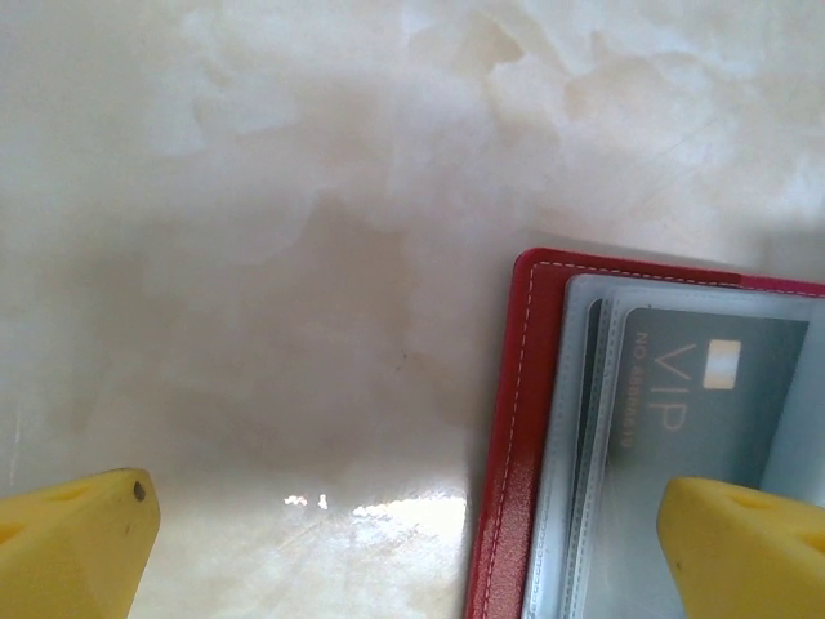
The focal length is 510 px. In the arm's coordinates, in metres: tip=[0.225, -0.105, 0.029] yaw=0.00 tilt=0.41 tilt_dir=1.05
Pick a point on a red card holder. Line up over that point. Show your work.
Red card holder: pixel (543, 271)
Where the gripper would land: (388, 457)
Offset right in the picture: about 0.033 m
Offset up in the picture: about 0.042 m
Picture right, in the arm's axes = (cos(yaw), sin(yaw)) = (cos(0.00), sin(0.00)) = (1.000, 0.000)
Picture up, in the arm's axes = (-sin(yaw), cos(yaw)) = (0.000, 1.000)
Move = offset right * picture right + offset up * picture up = 0.033 * (1.000, 0.000) + 0.042 * (0.000, 1.000) = (0.033, 0.042) m
New position = tip + move = (0.225, -0.105) + (0.033, 0.042) = (0.258, -0.063) m
Distance to move = sqrt(0.033^2 + 0.042^2) = 0.053 m
Lined up before moving (within 0.02 m)? 0.053 >= 0.02, so no
